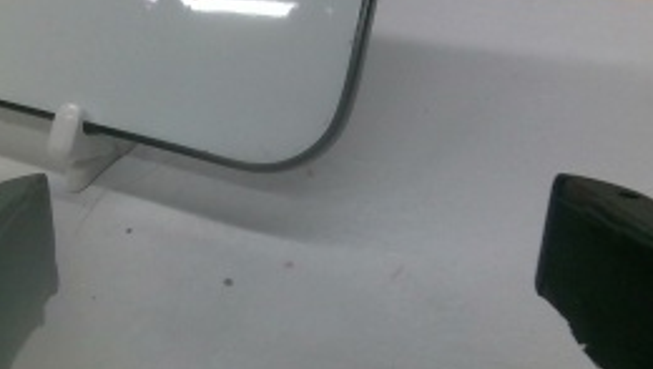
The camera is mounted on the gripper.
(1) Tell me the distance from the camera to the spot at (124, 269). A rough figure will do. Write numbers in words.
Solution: Eighteen centimetres.
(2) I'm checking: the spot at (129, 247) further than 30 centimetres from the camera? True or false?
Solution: False.
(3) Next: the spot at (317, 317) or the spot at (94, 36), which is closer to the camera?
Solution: The spot at (317, 317).
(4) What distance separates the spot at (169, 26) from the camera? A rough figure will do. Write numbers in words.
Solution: Twenty centimetres.
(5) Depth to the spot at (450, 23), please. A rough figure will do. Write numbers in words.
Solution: Thirty-three centimetres.
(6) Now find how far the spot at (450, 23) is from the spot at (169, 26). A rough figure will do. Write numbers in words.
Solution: Nineteen centimetres.
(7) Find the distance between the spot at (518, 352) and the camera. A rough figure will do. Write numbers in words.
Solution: Seventeen centimetres.
